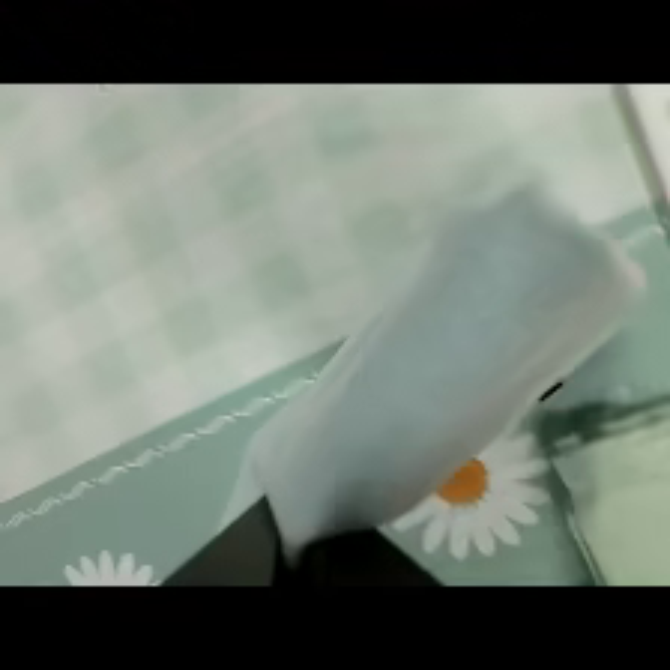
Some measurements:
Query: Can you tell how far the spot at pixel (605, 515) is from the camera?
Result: Roughly 49.5 centimeters from the viewpoint.
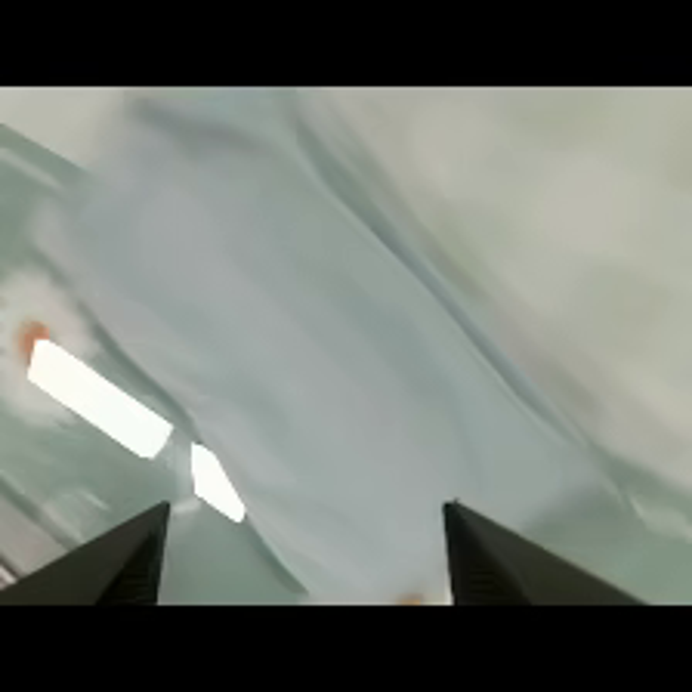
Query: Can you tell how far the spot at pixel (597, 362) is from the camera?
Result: Roughly 32.4 centimeters from the viewpoint.
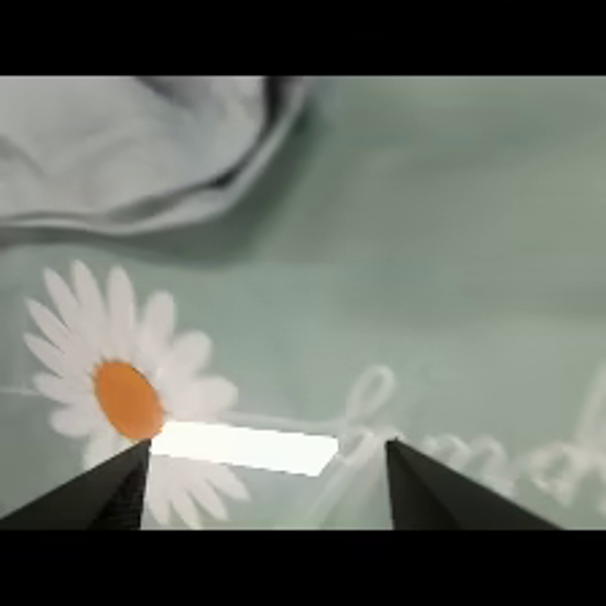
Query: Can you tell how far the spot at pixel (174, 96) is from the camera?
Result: Roughly 20.9 centimeters from the viewpoint.
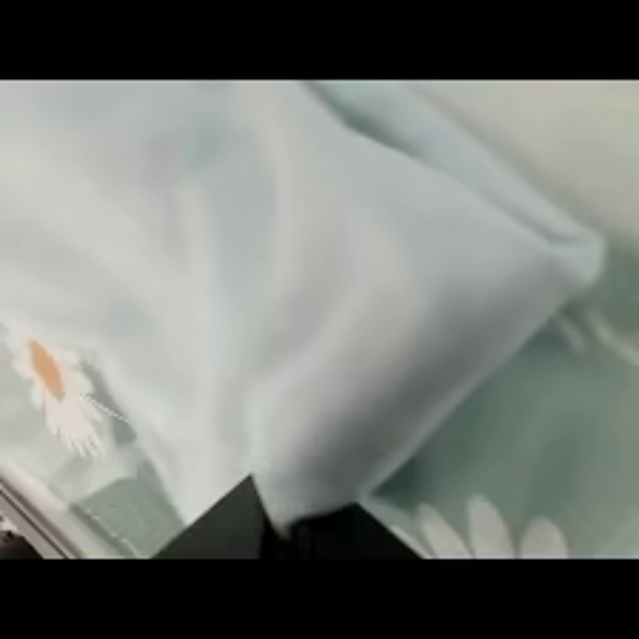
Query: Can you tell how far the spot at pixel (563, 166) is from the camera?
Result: Roughly 14.2 centimeters from the viewpoint.
